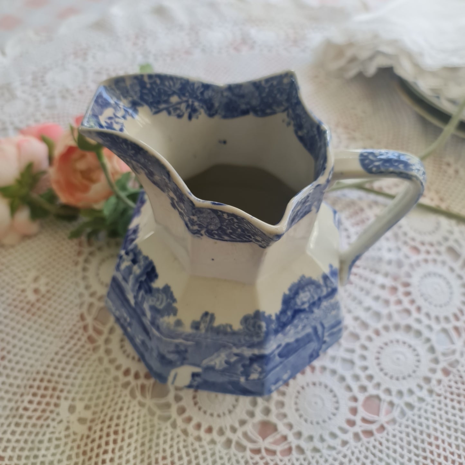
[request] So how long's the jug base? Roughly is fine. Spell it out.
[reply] Twelve centimetres
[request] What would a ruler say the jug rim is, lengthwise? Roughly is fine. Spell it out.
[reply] Eleven centimetres
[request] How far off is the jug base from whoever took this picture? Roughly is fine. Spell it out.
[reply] Thirty centimetres
